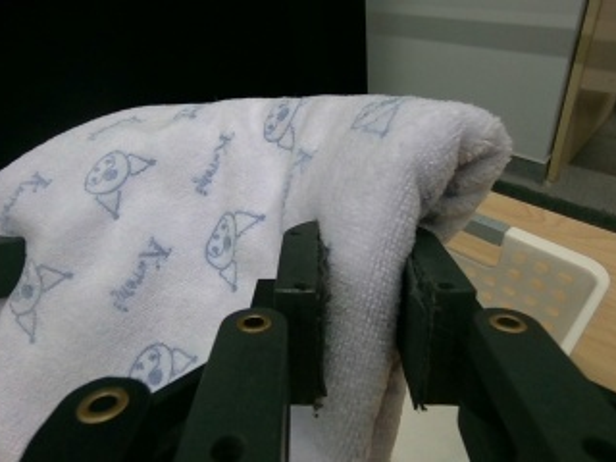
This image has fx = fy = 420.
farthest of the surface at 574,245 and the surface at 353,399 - The surface at 574,245
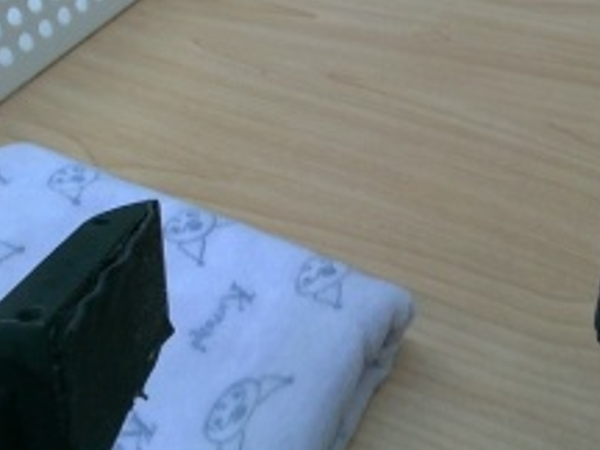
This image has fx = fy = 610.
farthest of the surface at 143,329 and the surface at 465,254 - The surface at 465,254
